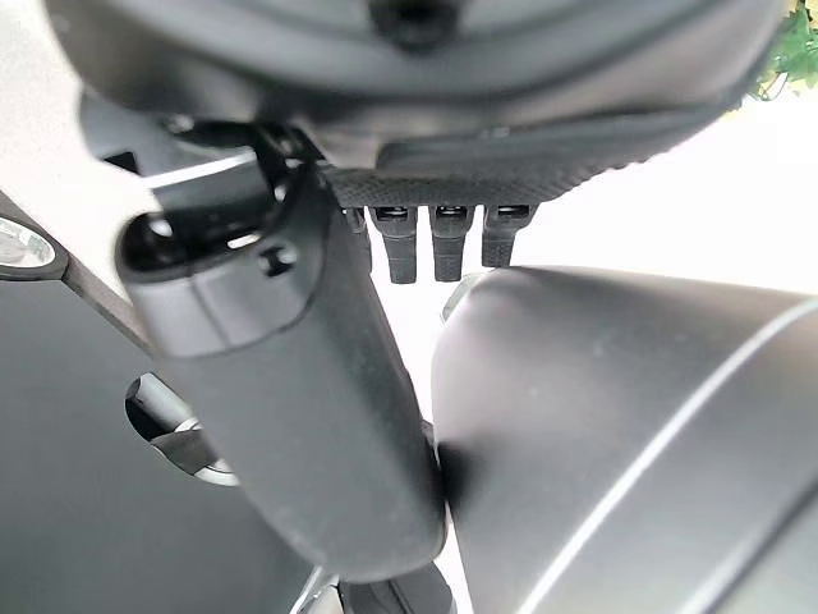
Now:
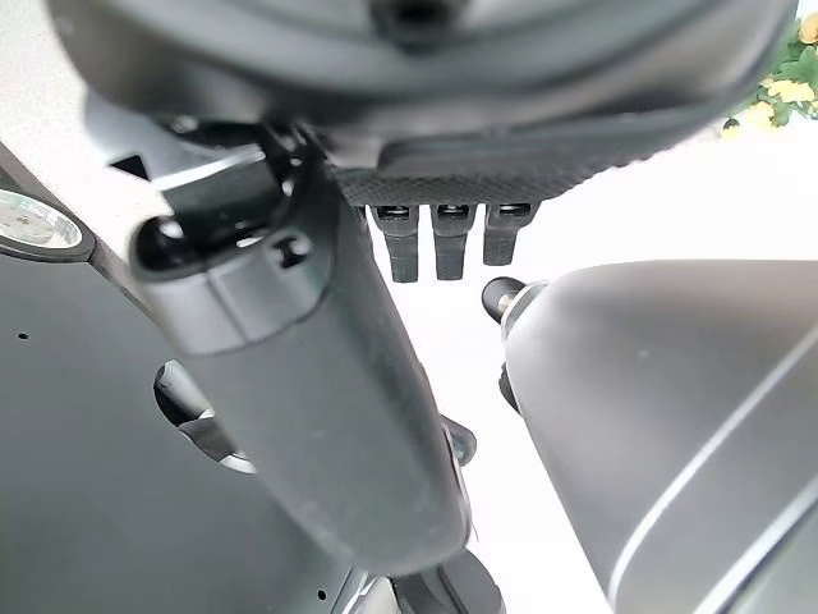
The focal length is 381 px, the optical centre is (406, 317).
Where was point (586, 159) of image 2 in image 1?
on the gripper
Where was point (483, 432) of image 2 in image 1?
hidden
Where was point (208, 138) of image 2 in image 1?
on the gripper
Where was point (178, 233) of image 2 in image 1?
on the gripper
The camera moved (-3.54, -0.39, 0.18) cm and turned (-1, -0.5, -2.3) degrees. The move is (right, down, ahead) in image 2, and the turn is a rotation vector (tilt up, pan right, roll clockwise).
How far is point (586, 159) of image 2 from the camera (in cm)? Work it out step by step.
Same point in image 1: it moves with the camera, so can't triangulate
Estimated depth ≈ 6.4 cm
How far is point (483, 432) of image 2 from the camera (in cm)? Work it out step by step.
Same point in image 1: hidden, so can't triangulate
Estimated depth ≈ 57.6 cm
